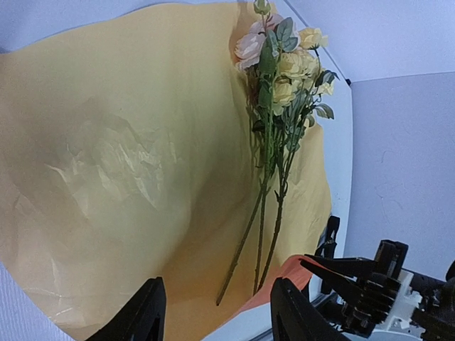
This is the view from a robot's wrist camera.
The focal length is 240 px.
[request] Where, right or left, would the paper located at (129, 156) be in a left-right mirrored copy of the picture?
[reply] right
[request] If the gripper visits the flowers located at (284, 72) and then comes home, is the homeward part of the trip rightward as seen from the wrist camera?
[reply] no
